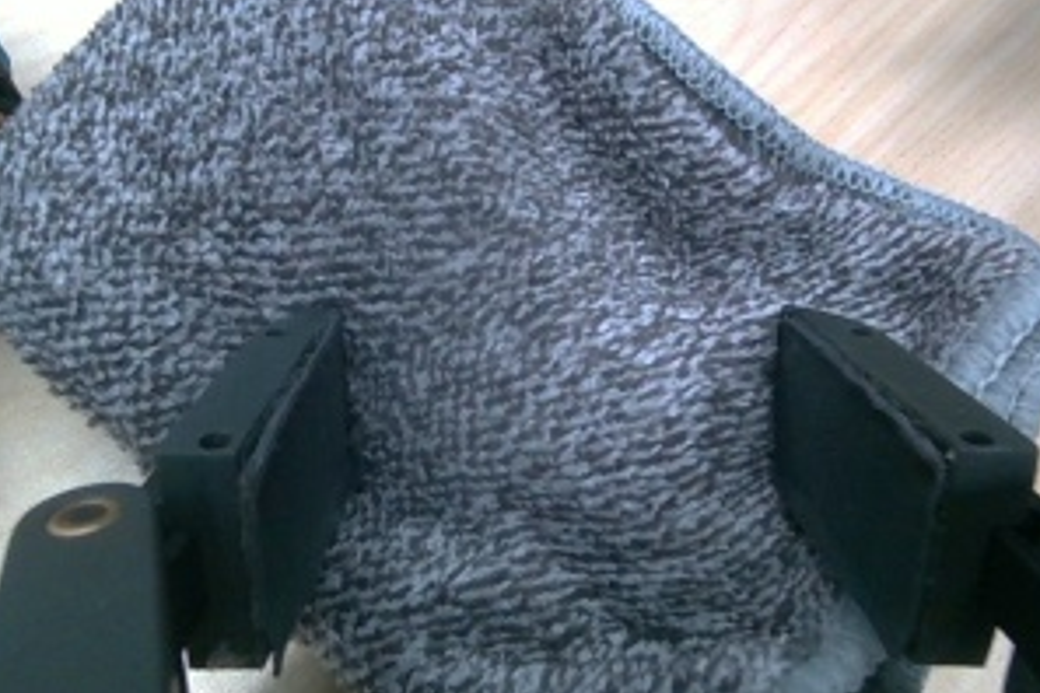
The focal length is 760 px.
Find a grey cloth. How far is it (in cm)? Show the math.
Position in the image: (376, 117)
Edge pixels: (67, 58), (808, 549)
Apparent size = sqrt((808 - 67)^2 + (549 - 58)^2) = 889 px
Real size ≈ 10.3 cm
Distance from the camera = focal length * real size / apparent size = 760 * 10.3 / 889 = 8.8 cm
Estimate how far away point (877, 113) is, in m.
0.152
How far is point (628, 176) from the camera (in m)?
0.101
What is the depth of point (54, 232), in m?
0.084
